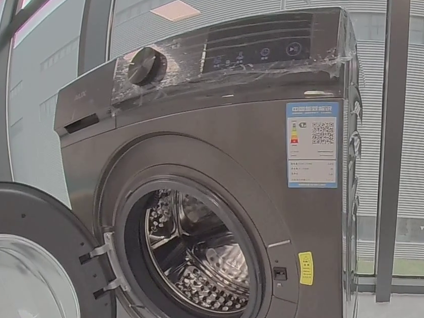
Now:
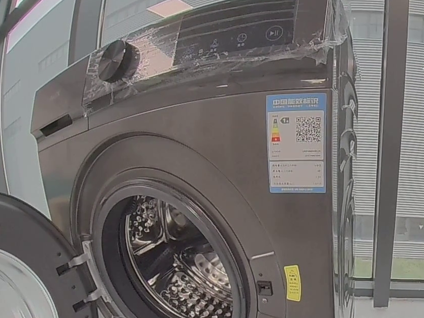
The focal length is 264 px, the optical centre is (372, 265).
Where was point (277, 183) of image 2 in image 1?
[295, 179]
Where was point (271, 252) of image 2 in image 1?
[287, 240]
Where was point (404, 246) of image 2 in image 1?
[405, 247]
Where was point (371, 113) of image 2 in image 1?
[375, 115]
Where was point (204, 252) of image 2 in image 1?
[216, 246]
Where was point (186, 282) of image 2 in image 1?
[198, 275]
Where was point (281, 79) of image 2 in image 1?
[299, 89]
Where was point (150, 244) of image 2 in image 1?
[164, 239]
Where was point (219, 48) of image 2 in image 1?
[245, 60]
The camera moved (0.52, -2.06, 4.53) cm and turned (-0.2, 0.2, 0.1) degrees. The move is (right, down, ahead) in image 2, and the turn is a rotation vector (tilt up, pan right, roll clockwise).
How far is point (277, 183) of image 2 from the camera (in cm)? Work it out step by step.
In image 1: (295, 179)
Lens distortion: too large to triangulate
Estimated depth ≈ 28.6 cm
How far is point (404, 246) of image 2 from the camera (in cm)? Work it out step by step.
In image 1: (405, 247)
Lens distortion: small
Corrected for the turn = (405, 247) rotated by (0.2, -0.2, -0.1) degrees = (404, 246)
Parallax in x = 404 - 404 = 0 px, too small to triangulate
Estimated depth ≈ 117.9 cm
